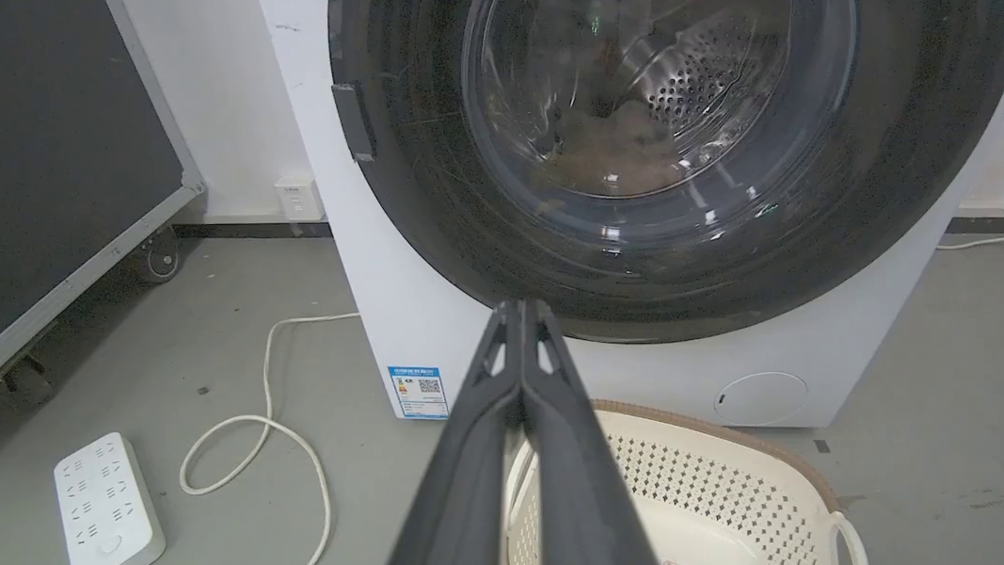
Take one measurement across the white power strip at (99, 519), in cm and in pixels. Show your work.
Actual size ≈ 11.0 cm
Edges: (64, 532), (151, 502)
Apparent size = √((151 − 64)² + (532 − 502)²) = 92 px
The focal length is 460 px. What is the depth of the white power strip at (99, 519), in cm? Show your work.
Distance from the camera = focal length × actual size / apparent size = 460 × 11.0 / 92 = 55.0 cm
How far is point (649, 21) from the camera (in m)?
0.372
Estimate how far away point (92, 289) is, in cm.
102.0
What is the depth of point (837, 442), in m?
0.636
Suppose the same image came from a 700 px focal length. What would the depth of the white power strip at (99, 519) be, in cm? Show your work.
Distance from the camera = focal length × actual size / apparent size = 700 × 11.0 / 92 = 83.7 cm
